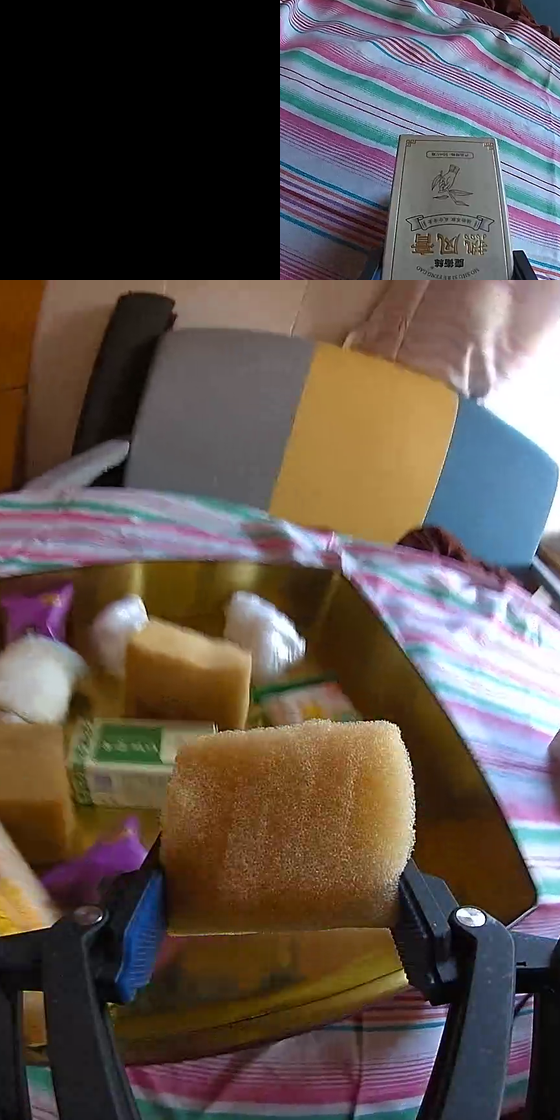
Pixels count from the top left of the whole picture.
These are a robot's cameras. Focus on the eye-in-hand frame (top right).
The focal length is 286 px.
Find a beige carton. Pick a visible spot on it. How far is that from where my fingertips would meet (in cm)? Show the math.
Where the fingertips would meet: pixel (450, 259), depth ~ 12.9 cm
Beige carton: pixel (447, 232), depth ~ 11.6 cm
Ahead = object depth - fingertip depth = 11.6 - 12.9 = -1.3 cm
Right of the fingertips ~ -0.1 cm
Down from the fingertips ~ -1.5 cm
Total distance = sqrt(ahead**2 + right**2 + down**2) = sqrt((-1.3)**2 + (-0.1)**2 + (-1.5)**2) = 2.0 cm
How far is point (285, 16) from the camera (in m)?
0.22
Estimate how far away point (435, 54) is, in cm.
27.4
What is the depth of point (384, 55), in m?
0.25
